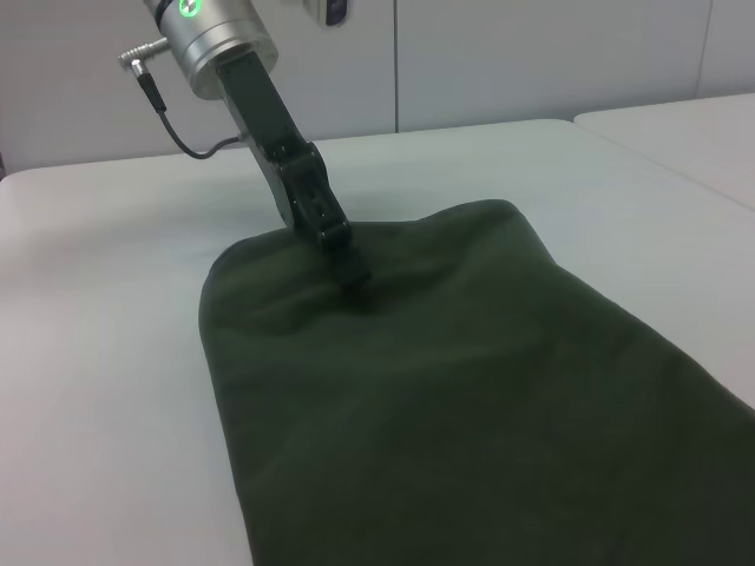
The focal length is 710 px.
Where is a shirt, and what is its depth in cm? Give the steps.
Pixel: (473, 402)
Edge pixels: (212, 383), (717, 383)
Size in the image = 717 − 212 = 505 px
True size ≈ 25.8 cm
Depth = focal length × true size / size in the image = 710 × 25.8 / 505 = 36.3 cm
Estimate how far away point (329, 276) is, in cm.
47.7
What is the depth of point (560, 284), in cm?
45.2
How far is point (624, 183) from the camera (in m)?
0.643
